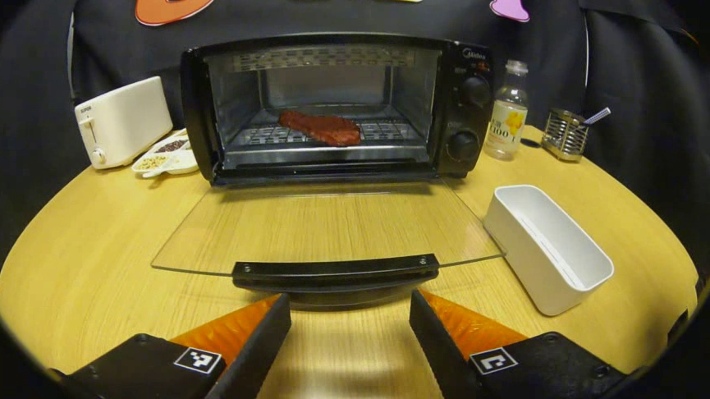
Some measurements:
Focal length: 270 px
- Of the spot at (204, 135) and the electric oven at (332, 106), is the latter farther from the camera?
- Yes.
